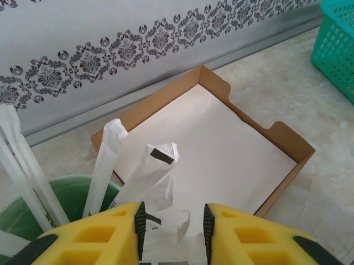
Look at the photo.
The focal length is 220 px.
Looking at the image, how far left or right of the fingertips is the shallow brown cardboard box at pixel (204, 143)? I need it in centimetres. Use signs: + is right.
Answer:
4
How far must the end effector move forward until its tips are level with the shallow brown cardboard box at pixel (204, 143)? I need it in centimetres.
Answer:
21
